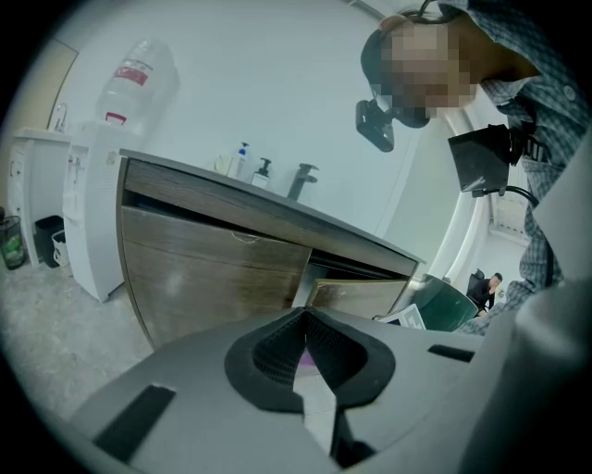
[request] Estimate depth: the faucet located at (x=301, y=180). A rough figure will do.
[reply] 60 cm
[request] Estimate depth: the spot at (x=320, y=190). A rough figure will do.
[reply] 71 cm
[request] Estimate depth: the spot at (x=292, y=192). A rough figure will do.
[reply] 62 cm
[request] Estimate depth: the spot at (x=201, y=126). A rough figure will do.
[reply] 48 cm
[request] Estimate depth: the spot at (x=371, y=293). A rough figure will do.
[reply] 32 cm
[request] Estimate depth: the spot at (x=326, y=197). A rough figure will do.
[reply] 73 cm
